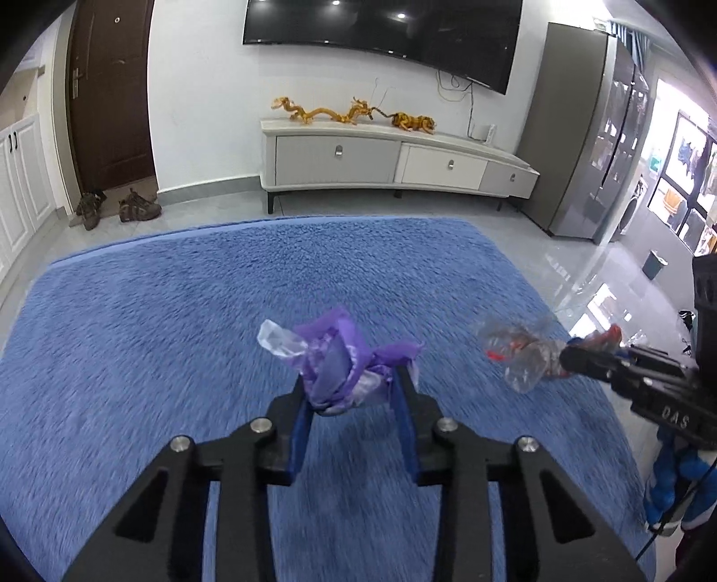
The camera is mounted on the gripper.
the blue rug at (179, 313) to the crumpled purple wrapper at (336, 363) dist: 149 mm.
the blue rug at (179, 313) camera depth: 174 mm.
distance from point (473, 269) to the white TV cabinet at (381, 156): 1085 mm.
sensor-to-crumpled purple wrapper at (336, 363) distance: 94 mm.
